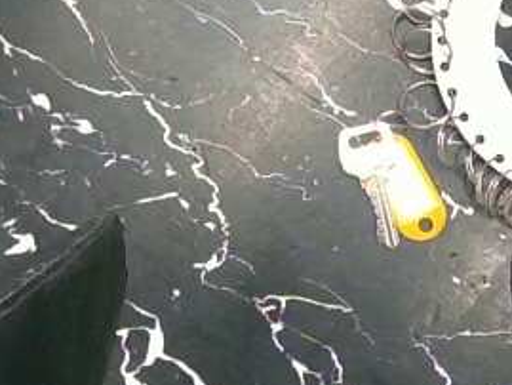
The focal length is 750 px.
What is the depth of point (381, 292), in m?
0.317
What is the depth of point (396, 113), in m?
0.321
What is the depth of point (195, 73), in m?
0.325
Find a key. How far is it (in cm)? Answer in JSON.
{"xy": [372, 149], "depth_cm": 32.0}
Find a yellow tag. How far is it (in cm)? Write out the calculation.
Position in the image: (417, 206)
Endpoints: (401, 158), (428, 240)
Size in the image = √((428 − 401)² + (240 − 158)²) = 86 px
Actual size ≈ 3.6 cm
Depth = focal length × actual size ÷ size in the image = 750 × 3.6 ÷ 86 = 31.4 cm
